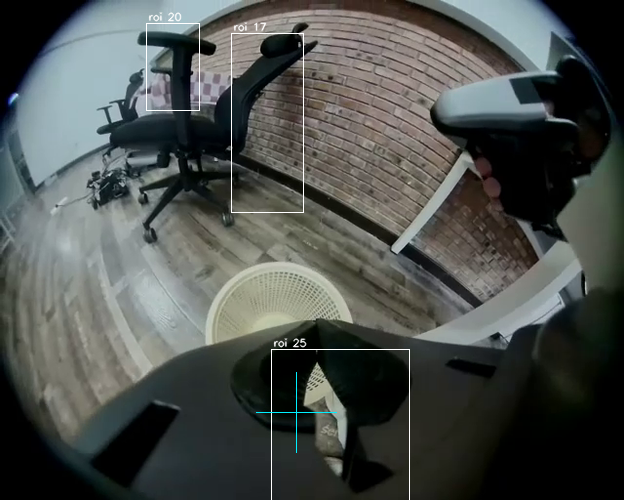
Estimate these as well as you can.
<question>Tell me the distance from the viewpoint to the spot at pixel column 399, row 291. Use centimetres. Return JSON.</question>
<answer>{"value_cm": 72.8}</answer>
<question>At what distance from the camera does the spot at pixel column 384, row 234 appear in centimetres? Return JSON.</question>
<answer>{"value_cm": 96.2}</answer>
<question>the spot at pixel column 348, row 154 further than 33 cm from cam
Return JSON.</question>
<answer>{"value": true}</answer>
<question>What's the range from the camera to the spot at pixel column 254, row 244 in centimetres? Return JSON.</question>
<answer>{"value_cm": 65.3}</answer>
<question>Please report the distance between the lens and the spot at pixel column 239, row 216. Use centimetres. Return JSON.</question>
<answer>{"value_cm": 74.0}</answer>
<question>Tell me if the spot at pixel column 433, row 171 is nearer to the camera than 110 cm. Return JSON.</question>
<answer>{"value": true}</answer>
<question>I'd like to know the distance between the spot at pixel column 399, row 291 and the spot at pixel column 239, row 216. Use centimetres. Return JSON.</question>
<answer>{"value_cm": 96.9}</answer>
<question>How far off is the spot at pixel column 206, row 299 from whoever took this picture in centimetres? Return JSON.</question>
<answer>{"value_cm": 43.3}</answer>
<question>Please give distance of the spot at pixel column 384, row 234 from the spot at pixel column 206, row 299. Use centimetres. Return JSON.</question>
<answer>{"value_cm": 105.4}</answer>
